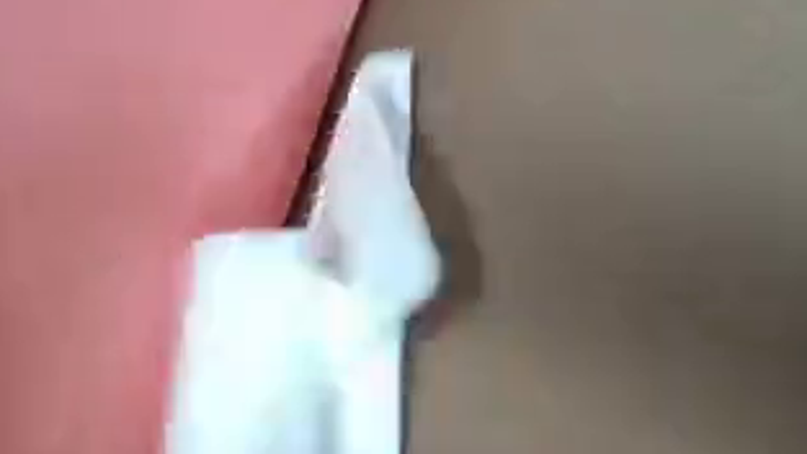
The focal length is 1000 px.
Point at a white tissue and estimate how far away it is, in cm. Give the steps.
Location: (284, 419)
Endpoints: (180, 336), (400, 363)
Apparent span = sqrt((400 - 180)^2 + (363 - 336)^2) = 222 px
True span: about 3.5 cm
Distance = focal length * true span / apparent span = 1000 * 3.5 / 222 = 15.8 cm
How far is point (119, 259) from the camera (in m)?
0.146
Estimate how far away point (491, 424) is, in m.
0.158
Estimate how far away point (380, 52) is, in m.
0.162
